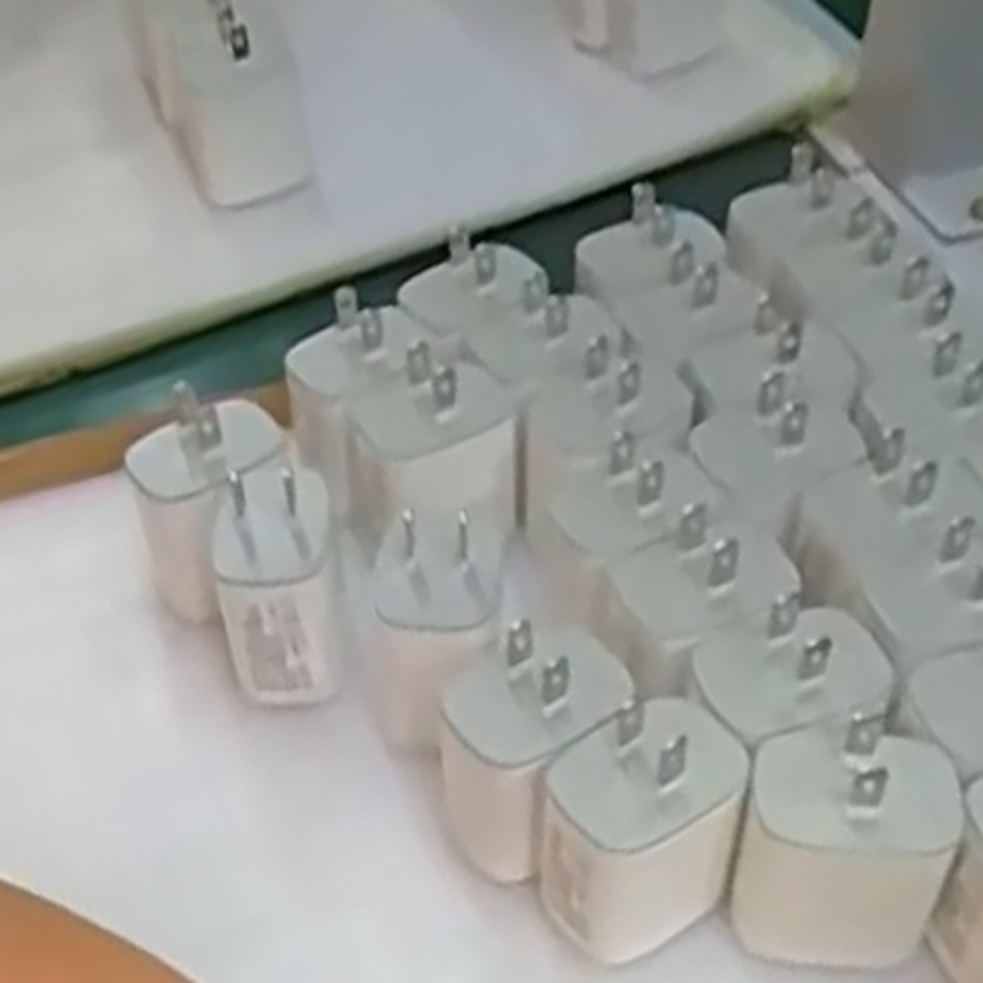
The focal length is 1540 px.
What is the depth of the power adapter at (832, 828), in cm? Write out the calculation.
Endpoints: (856, 718), (855, 970)
Physical size ≈ 5.4 cm
Apparent size = √((856 - 855)² + (970 - 718)²) = 252 px
Depth = focal length × physical size / apparent size = 1540 × 5.4 / 252 = 33.0 cm
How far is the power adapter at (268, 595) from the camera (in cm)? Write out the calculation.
Endpoints: (266, 461), (281, 706)
Physical size ≈ 6.3 cm
Apparent size = √((281 - 266)² + (706 - 461)²) = 245 px
Depth = focal length × physical size / apparent size = 1540 × 6.3 / 245 = 39.6 cm
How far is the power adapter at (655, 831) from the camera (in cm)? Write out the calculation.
Endpoints: (641, 702), (641, 958)
Physical size ≈ 5.6 cm
Apparent size = 958 - 702 = 256 px
Depth = focal length × physical size / apparent size = 1540 × 5.6 / 256 = 33.7 cm
